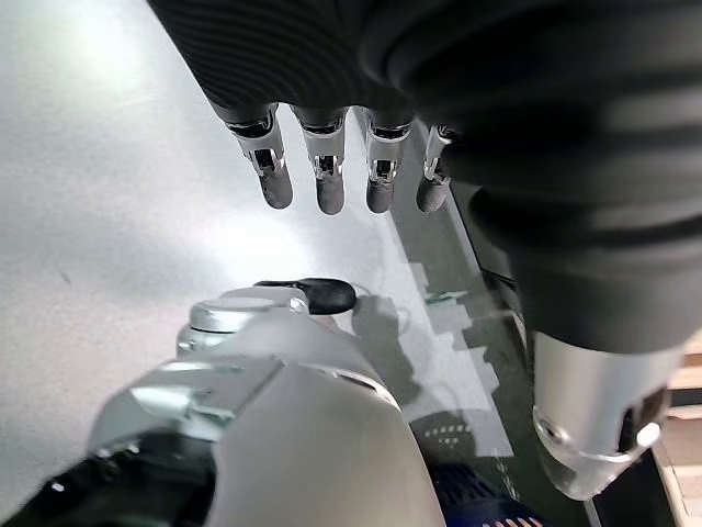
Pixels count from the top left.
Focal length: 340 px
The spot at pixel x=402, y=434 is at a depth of 14 centimeters.
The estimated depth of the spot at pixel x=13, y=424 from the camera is 62 centimeters.
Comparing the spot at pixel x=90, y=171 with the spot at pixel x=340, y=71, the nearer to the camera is the spot at pixel x=340, y=71.
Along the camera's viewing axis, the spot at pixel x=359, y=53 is 6 centimeters out.
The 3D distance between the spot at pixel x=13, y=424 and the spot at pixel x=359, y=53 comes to 89 centimeters.
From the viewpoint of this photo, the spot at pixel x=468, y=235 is 70 centimeters away.
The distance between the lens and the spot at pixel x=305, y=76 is 8 centimeters.
